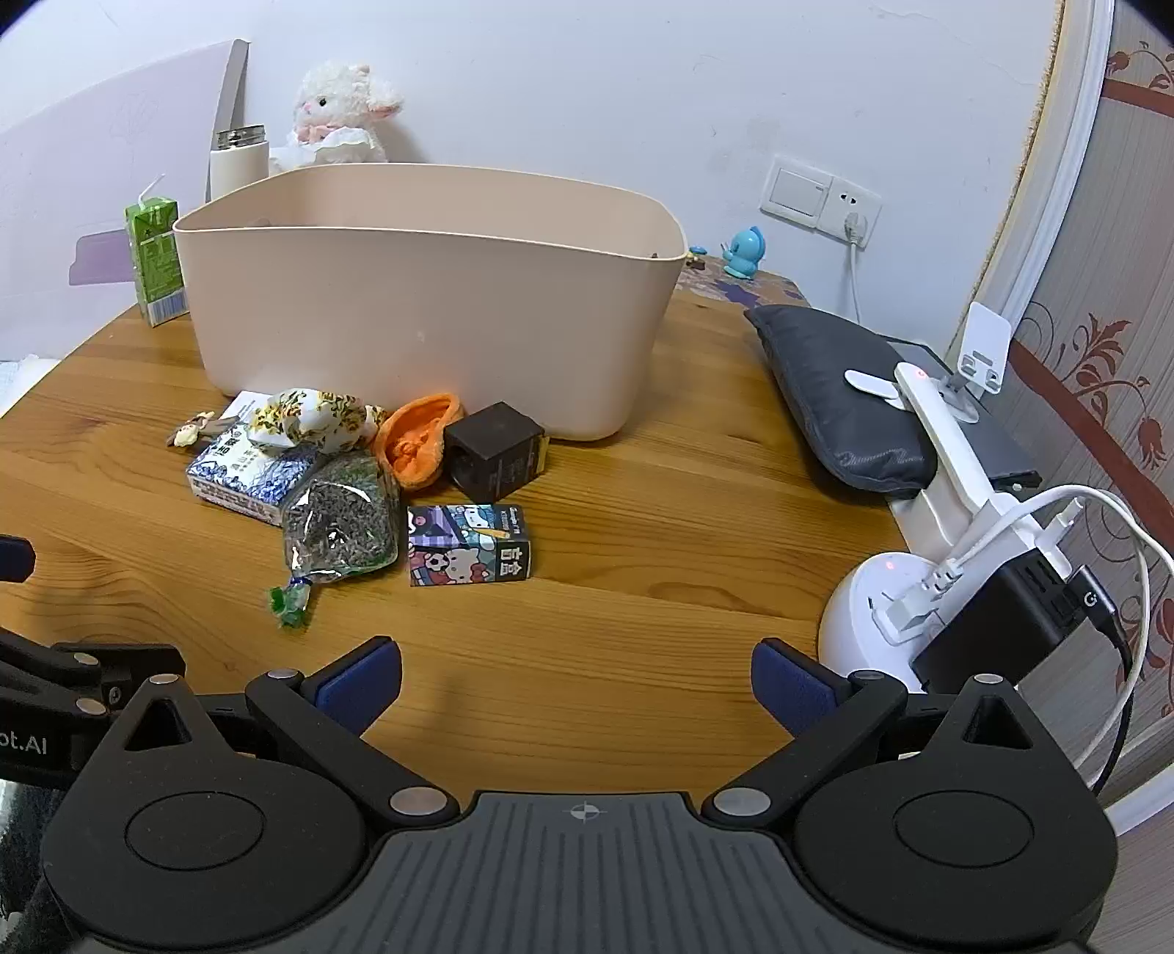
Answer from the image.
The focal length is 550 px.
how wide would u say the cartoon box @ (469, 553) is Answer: 3.3 cm
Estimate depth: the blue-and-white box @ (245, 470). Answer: 22.5 cm
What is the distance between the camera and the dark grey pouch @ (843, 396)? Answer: 33.2 cm
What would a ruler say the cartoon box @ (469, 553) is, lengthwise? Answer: 5.0 cm
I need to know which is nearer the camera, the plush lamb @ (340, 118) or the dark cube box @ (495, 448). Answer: the dark cube box
